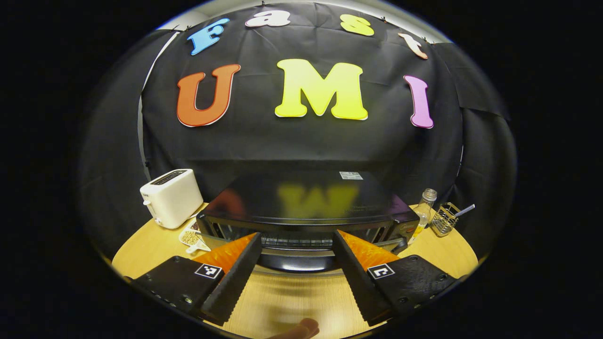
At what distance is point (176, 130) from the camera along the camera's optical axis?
17.77 inches

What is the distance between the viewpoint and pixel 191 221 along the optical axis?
359 mm

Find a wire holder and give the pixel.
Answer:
[445,219]

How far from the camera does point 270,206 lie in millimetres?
193

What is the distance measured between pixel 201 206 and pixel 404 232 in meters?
0.606

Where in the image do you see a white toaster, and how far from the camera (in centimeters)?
(172, 197), 31.3 centimeters

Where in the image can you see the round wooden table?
[283, 302]

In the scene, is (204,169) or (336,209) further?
(204,169)

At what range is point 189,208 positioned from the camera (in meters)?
0.389

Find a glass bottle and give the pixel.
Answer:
(423, 212)

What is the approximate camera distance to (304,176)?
0.303 m

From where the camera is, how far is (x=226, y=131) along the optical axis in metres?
0.476

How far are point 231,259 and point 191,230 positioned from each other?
37.5 centimetres

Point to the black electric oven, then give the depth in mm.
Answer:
(302, 197), 219 mm

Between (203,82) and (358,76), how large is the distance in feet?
1.989

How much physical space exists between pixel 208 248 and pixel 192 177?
28.9 centimetres

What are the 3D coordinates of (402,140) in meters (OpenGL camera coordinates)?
(0.406, 0.144, -0.481)

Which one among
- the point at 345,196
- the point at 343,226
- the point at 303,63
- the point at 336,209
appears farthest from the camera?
the point at 303,63

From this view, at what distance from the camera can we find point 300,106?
459 mm

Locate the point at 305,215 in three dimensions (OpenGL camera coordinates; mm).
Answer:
(7, -59, -176)

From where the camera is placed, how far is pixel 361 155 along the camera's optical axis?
0.510 m

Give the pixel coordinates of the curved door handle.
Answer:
(296, 261)

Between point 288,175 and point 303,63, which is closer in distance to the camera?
point 288,175
